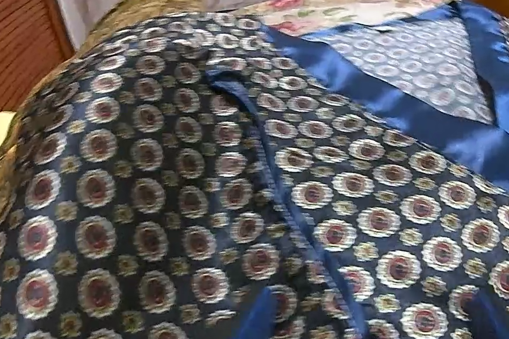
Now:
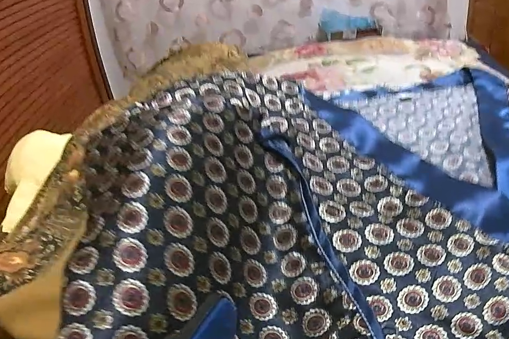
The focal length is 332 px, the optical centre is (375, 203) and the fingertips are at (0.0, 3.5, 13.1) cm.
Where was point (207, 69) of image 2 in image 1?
[155, 13]
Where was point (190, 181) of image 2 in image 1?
[115, 135]
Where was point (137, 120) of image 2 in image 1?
[68, 75]
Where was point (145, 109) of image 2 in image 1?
[79, 62]
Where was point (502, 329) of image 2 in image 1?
out of view
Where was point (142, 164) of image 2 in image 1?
[61, 122]
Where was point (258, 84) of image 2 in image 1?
[210, 22]
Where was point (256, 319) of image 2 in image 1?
[201, 302]
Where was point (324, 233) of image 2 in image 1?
[285, 185]
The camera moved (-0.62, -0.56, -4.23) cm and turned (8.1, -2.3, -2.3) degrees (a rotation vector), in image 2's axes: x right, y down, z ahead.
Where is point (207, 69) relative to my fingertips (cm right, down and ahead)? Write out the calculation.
In image 1: (155, 13)
Lens distortion: too large to triangulate
Depth ≈ 24.0 cm
Right of the camera ≈ -14.4 cm
Down from the camera ≈ -11.5 cm
Offset = (right, down, depth) − fingertips = (-14.4, -11.5, 24.0) − (0.0, 3.5, 13.1) = (-14.4, -15.0, 10.9) cm
Between the fingers? no
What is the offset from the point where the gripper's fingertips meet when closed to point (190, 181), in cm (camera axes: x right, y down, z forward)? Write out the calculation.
In image 1: (115, 135)
Lens distortion: too large to triangulate
Depth ≈ 15.2 cm
Right of the camera ≈ -9.6 cm
Down from the camera ≈ -1.1 cm
Offset = (right, down, depth) − fingertips = (-9.6, -1.1, 15.2) − (0.0, 3.5, 13.1) = (-9.6, -4.6, 2.1) cm
Between the fingers? no
